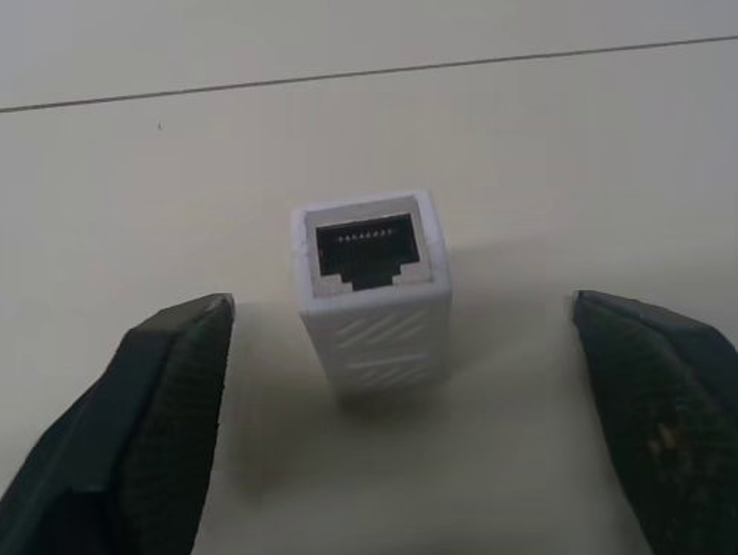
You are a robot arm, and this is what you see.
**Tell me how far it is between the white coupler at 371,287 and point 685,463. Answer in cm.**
~4.4 centimeters

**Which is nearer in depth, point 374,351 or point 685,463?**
point 685,463

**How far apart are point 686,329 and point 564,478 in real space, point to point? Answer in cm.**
~3.3 centimeters

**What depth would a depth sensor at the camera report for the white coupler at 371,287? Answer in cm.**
~8.3 centimeters

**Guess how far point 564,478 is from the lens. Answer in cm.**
~9.4 centimeters

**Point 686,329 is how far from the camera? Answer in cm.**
~7.5 centimeters

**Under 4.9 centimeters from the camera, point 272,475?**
nope

